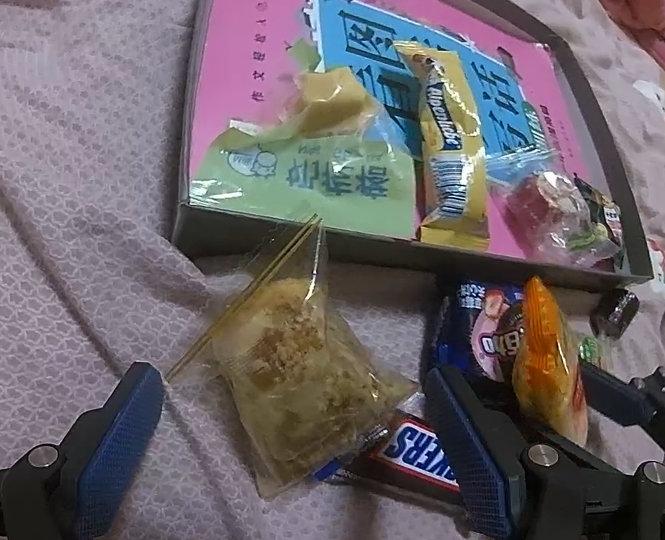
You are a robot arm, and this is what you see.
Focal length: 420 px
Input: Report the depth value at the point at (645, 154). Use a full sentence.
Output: From where the picture was taken, the point at (645, 154) is about 0.351 m away.
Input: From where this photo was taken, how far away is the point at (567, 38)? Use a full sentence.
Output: The point at (567, 38) lies at roughly 0.344 m from the camera.
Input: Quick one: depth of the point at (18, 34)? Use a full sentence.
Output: From the lens, the point at (18, 34) is about 0.126 m away.
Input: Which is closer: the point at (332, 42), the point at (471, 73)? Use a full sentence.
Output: Comparing the point at (332, 42) with the point at (471, 73), the nearer to the camera is the point at (332, 42).
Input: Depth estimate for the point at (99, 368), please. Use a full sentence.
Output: Along the camera's viewing axis, the point at (99, 368) is 0.106 m out.
